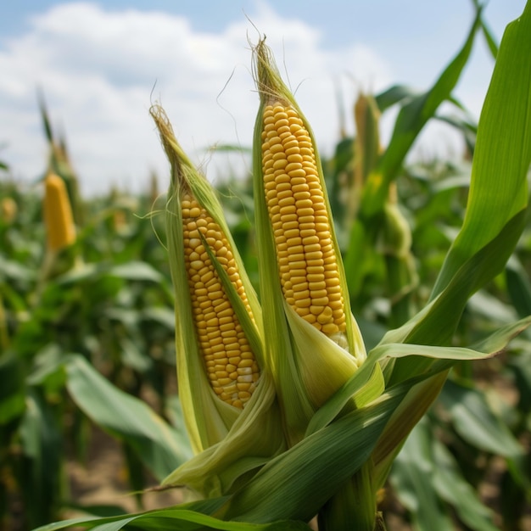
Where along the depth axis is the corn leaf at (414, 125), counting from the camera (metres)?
0.945 m.
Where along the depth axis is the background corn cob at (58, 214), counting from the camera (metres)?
1.583 m.
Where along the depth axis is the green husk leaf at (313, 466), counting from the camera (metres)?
0.596 m.
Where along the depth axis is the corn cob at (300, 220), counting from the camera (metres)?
0.596 m.
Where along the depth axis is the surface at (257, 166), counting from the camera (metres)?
0.609 m.
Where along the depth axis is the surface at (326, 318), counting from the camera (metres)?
0.612 m.
